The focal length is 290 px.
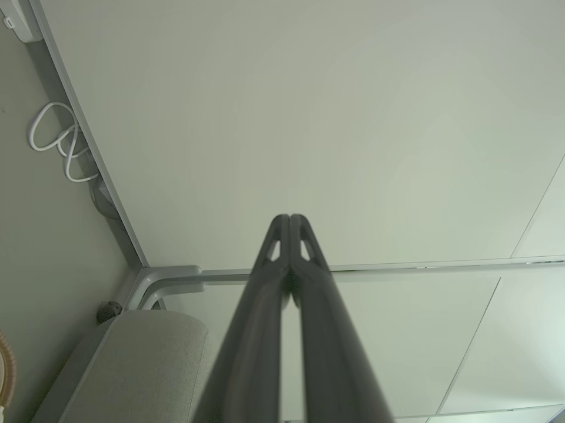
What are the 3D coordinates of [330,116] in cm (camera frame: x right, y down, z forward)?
(10.9, -21.7, 64.3)

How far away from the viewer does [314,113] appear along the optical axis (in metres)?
0.641

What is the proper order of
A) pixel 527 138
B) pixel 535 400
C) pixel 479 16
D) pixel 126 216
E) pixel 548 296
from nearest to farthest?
pixel 479 16 < pixel 527 138 < pixel 126 216 < pixel 548 296 < pixel 535 400

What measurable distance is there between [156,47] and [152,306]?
0.832m

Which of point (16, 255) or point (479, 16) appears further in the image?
point (16, 255)

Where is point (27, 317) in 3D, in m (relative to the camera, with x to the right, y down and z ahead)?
(-0.514, 0.215, 0.588)

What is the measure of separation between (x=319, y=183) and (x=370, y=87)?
25.7 cm

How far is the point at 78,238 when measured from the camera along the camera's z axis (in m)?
0.744

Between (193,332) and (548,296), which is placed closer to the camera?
(193,332)

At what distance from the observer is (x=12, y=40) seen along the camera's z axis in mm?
555

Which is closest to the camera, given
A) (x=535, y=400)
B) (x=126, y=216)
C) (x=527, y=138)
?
(x=527, y=138)

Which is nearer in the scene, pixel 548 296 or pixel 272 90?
pixel 272 90

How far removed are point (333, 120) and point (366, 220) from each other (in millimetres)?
304

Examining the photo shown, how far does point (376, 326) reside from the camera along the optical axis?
3.431 feet

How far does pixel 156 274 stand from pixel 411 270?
80.8cm

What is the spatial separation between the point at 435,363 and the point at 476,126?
3.368 ft

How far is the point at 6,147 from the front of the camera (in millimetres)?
554

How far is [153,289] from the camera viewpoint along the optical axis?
959 millimetres

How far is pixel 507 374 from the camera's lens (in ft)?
4.060

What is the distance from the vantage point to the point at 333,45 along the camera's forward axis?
0.561 m

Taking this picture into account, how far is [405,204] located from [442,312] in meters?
0.496

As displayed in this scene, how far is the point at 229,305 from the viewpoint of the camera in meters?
1.044

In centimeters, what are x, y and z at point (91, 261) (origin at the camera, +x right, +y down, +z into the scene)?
(-51.1, 13.3, 78.9)
